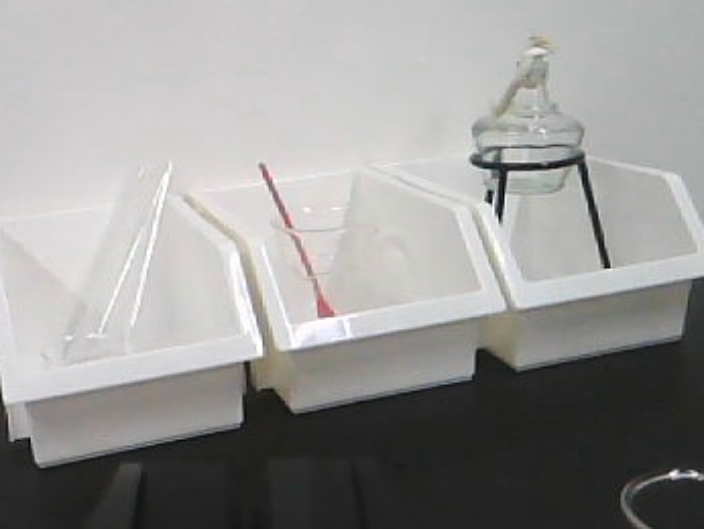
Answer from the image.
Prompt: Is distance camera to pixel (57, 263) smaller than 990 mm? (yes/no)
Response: Yes

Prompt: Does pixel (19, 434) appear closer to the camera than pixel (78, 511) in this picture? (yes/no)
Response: No

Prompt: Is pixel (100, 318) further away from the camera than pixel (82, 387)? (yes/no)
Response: Yes

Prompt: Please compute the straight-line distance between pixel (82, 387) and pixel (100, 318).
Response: 188 mm

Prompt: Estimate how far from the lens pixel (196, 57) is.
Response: 758 mm

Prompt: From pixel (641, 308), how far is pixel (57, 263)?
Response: 418 mm

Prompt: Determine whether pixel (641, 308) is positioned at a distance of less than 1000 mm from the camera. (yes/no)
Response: Yes

